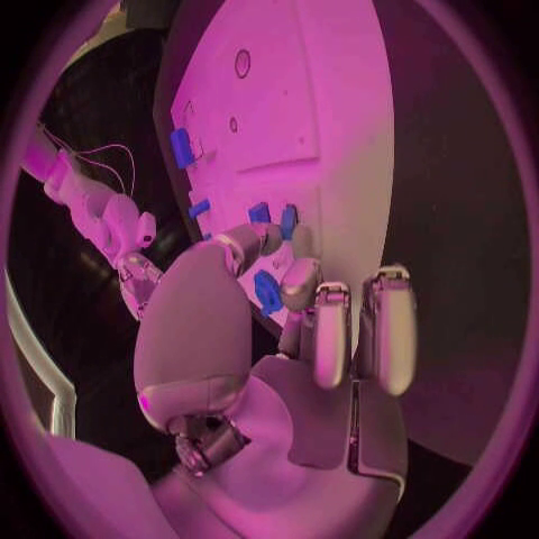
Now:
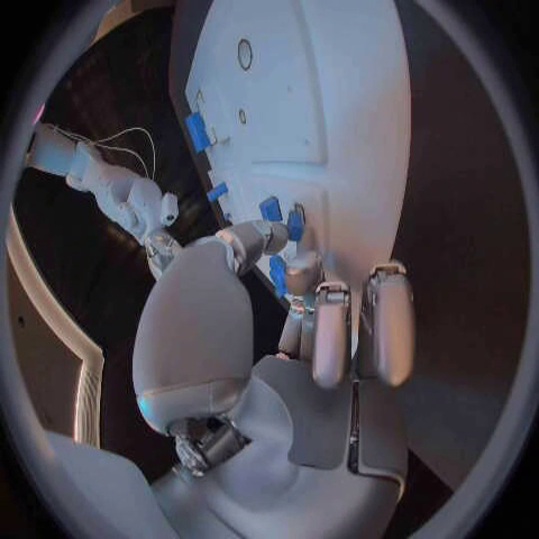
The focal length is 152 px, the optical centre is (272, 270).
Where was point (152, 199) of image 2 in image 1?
[128, 217]
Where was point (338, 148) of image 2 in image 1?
[330, 145]
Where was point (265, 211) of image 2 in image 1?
[255, 216]
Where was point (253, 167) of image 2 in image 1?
[240, 177]
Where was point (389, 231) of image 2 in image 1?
[381, 214]
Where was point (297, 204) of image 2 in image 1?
[288, 205]
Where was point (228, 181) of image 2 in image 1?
[211, 197]
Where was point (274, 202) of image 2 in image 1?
[264, 207]
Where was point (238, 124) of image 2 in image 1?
[228, 133]
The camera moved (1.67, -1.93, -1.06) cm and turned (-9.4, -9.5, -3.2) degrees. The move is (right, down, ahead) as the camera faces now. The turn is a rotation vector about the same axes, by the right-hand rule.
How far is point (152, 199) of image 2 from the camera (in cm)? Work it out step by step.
Match in image 1: (128, 217)
Lens distortion: too large to triangulate
Depth ≈ 26.7 cm
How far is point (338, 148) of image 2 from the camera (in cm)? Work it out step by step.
Match in image 1: (330, 145)
Lens distortion: too large to triangulate
Depth ≈ 7.7 cm
